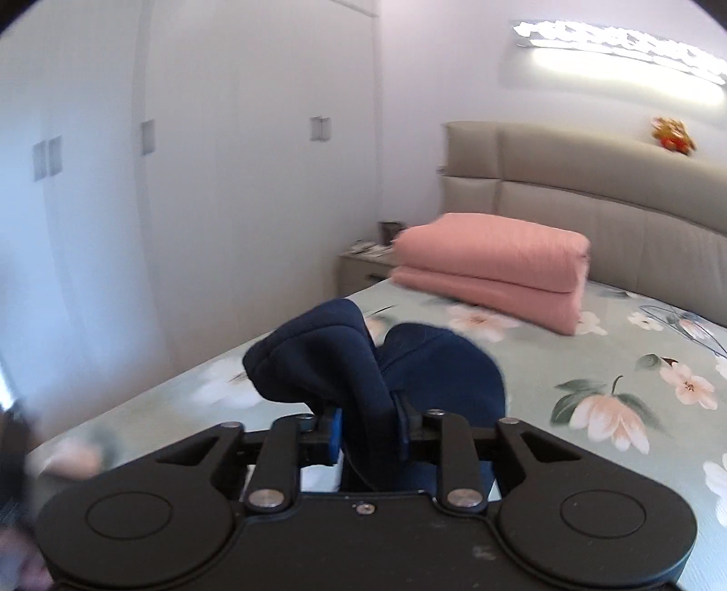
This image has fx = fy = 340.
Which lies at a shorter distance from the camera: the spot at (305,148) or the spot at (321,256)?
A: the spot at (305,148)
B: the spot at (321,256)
A
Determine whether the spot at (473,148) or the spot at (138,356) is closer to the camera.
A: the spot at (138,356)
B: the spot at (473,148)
A
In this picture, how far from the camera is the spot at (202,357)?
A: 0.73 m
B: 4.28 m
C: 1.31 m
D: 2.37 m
C
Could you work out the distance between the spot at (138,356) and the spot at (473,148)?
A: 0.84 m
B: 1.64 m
B
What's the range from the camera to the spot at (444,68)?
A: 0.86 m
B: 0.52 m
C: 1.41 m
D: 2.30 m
C
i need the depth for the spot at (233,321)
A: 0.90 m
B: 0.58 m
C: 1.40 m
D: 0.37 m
C
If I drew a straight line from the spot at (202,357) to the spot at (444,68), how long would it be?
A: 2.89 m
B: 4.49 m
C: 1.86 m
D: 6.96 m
C
